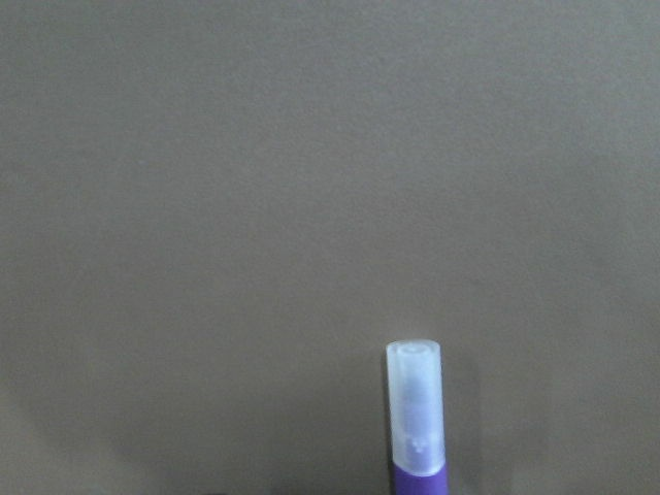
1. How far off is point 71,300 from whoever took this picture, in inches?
Approximately 5.7 inches.
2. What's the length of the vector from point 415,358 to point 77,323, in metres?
The distance is about 0.102 metres.
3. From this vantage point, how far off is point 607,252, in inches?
Estimated at 5.6 inches.
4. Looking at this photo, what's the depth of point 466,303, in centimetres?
Maybe 14.5 centimetres.
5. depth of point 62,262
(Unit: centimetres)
About 14.4 centimetres from the camera.
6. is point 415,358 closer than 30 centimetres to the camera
Yes
